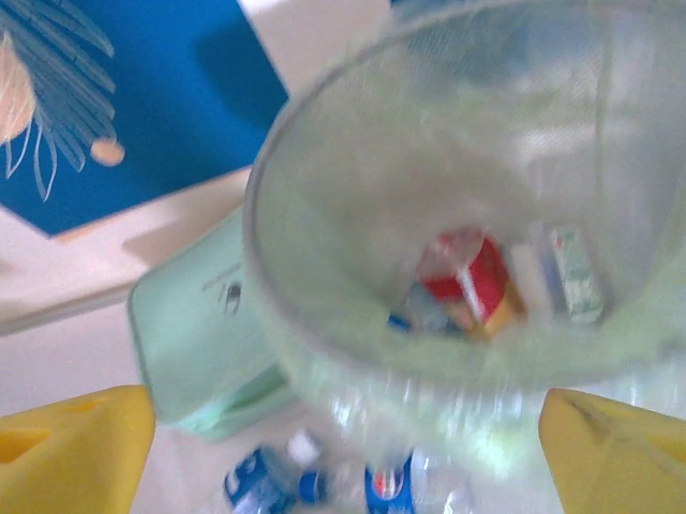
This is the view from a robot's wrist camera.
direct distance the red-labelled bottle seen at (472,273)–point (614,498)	25.3 centimeters
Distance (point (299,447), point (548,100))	36.4 centimeters
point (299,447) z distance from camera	40.0 centimeters
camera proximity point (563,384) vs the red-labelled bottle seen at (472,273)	Point (563,384)
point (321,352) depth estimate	18.0 centimeters
